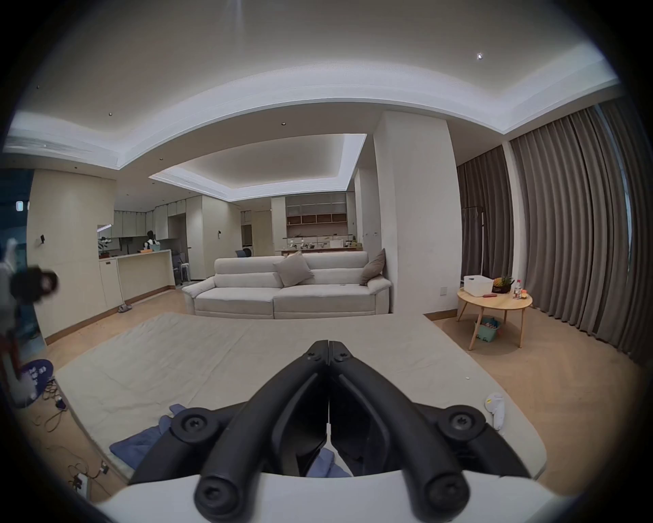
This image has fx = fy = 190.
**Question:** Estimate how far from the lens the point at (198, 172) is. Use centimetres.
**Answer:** The depth is 350.4 centimetres.

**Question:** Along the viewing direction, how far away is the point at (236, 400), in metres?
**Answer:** 0.485 metres or so.

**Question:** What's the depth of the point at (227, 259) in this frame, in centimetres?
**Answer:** I'd estimate 276.0 centimetres.

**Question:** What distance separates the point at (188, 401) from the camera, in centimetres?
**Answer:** It's about 42.9 centimetres away.

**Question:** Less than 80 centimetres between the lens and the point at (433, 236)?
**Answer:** No

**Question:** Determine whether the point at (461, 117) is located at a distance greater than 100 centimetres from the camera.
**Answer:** Yes

